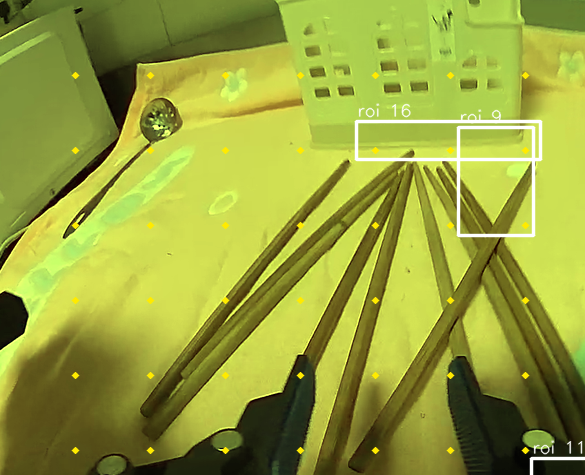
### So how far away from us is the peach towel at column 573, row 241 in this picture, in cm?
approx. 19.1 cm

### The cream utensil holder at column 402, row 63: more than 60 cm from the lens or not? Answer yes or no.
no

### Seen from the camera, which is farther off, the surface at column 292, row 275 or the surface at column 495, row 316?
the surface at column 292, row 275

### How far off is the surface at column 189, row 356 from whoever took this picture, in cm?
approx. 20.7 cm

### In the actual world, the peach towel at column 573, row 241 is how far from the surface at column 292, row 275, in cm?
approx. 17.0 cm

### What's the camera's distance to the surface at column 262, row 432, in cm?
approx. 8.4 cm

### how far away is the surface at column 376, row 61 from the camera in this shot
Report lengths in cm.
approx. 28.7 cm

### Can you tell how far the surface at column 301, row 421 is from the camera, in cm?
approx. 9.7 cm

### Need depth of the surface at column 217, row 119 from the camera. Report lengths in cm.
approx. 51.4 cm

